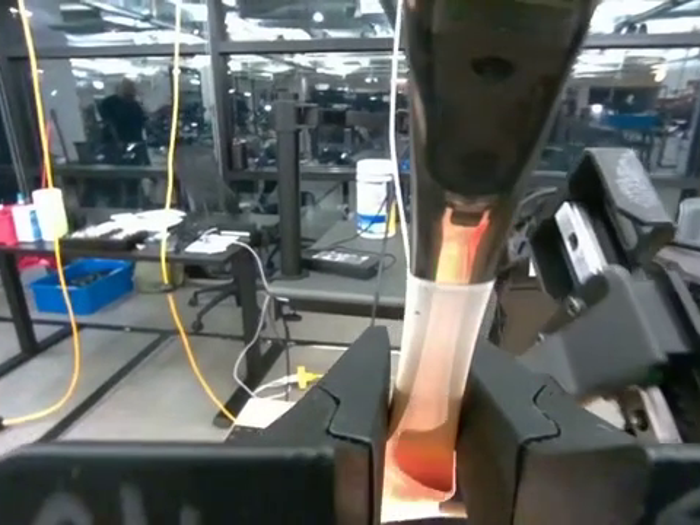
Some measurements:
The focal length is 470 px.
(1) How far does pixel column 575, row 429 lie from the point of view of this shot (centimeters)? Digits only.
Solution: 6.1
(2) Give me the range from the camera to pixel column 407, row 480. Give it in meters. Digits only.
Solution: 0.087
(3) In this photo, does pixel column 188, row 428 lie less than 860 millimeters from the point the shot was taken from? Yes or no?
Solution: no
